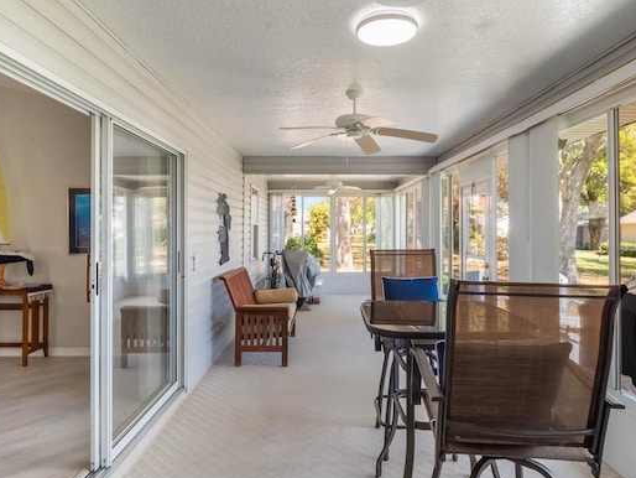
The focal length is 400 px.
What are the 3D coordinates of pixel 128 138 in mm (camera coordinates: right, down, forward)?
(-1229, -656, 2566)

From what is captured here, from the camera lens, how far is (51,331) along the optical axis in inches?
176

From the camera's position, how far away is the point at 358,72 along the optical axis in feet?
8.75

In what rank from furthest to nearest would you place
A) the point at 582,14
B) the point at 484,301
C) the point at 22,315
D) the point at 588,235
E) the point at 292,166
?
the point at 292,166 → the point at 22,315 → the point at 588,235 → the point at 582,14 → the point at 484,301

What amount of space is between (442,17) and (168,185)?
2405mm

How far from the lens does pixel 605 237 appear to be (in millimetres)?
2555

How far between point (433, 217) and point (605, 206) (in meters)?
3.32

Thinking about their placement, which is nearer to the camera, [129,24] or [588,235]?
[129,24]

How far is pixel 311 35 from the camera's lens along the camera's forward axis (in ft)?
6.90

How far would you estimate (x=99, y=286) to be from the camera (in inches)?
88.6

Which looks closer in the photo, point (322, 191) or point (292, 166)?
point (292, 166)

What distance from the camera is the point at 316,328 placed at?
5754 millimetres

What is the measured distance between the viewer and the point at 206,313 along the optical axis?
162 inches

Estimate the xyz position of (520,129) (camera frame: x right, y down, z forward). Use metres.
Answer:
(1.65, -0.90, 3.21)

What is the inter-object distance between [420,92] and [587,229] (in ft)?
5.08

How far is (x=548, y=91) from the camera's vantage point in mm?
2895

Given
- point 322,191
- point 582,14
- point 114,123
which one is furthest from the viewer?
point 322,191

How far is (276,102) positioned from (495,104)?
6.21ft

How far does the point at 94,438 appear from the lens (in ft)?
7.50

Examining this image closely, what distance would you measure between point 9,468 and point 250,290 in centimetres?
305

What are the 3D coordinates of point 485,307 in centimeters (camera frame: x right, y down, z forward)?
(56, 23, 135)

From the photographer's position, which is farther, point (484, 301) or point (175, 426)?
point (175, 426)

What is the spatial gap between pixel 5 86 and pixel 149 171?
2.67 meters
